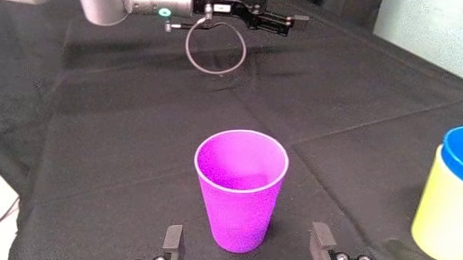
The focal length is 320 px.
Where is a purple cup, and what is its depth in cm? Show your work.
Pixel: (241, 165)
Opposite edges: (215, 240), (251, 130)
Size in the image = sqrt((251 - 215)**2 + (240 - 130)**2) = 116 px
Physical size ~ 9.1 cm
Depth = focal length * physical size / size in the image = 320 * 9.1 / 116 = 25.1 cm
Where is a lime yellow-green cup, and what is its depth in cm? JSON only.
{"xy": [445, 231], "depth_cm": 22.3}
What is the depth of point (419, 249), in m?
0.249
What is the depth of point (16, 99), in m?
0.967
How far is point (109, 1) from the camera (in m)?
0.388
